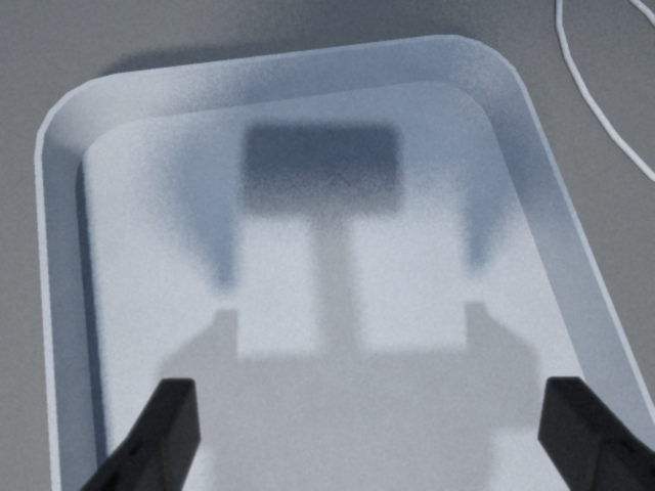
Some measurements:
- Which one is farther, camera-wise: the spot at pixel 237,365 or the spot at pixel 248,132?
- The spot at pixel 248,132 is the farther one.
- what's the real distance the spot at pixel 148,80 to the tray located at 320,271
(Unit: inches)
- Close to 4in.
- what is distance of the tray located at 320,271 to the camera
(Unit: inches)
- Roughly 7in.
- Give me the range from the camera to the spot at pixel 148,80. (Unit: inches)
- 7in.
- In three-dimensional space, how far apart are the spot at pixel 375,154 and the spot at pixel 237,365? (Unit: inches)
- Best guess: 4in.
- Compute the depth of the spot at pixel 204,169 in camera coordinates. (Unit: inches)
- Depth: 7in.
